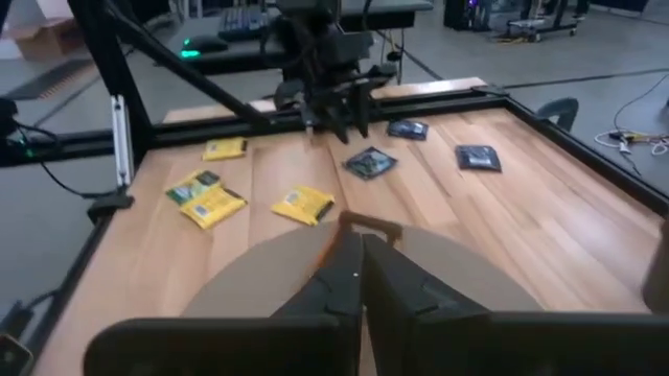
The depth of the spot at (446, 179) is 52.1 centimeters.
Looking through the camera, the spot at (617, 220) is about 43.0 centimeters away.
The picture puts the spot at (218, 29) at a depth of 100.6 centimeters.
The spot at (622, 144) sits 219.1 centimeters from the camera.
